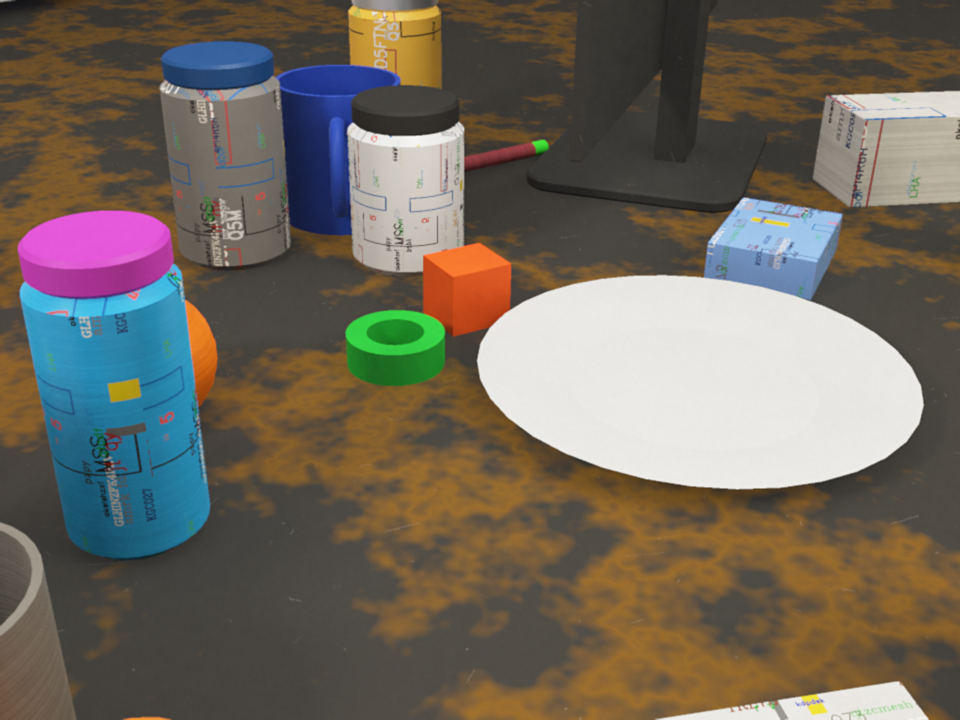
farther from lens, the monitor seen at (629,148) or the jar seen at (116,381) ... the monitor
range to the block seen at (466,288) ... 645 millimeters
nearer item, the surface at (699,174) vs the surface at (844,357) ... the surface at (844,357)
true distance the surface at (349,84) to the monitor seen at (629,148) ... 254 millimeters
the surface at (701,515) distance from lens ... 503 millimeters
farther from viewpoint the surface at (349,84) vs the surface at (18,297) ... the surface at (349,84)
